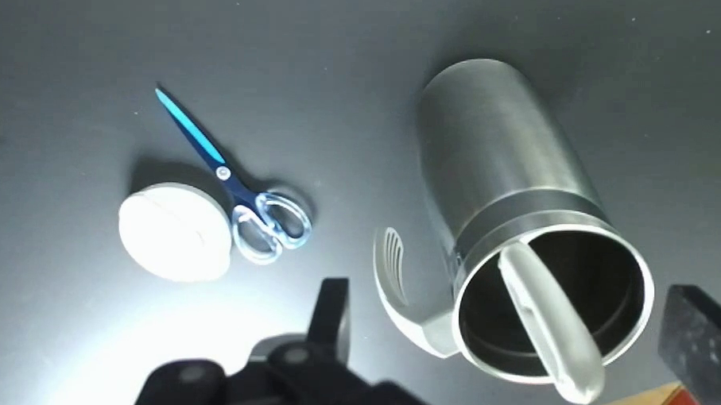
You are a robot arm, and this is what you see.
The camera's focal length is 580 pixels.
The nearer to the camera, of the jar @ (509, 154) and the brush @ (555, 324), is the brush.
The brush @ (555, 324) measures 0.7 in across.
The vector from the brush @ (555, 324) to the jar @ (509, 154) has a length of 4.9 in.
